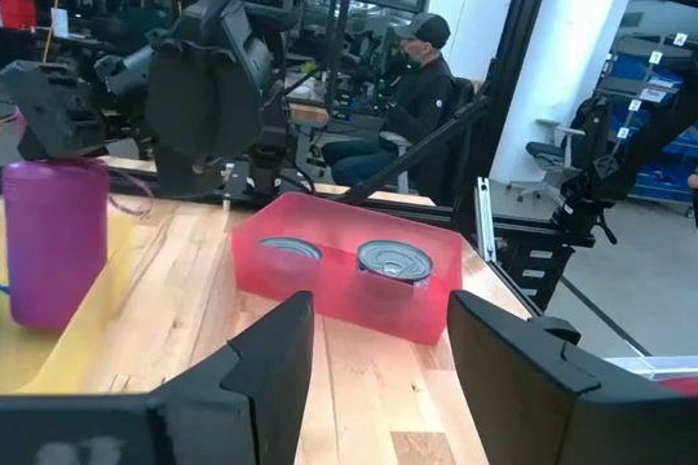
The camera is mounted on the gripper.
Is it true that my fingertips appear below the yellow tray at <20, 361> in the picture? no
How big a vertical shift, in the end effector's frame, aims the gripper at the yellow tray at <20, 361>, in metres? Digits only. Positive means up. -0.151
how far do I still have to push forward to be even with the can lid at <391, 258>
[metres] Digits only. 0.333
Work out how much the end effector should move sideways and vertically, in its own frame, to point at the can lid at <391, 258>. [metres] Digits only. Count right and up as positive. 0.035, -0.127
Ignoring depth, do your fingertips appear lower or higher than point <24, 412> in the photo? higher
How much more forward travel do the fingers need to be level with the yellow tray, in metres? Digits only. 0.179
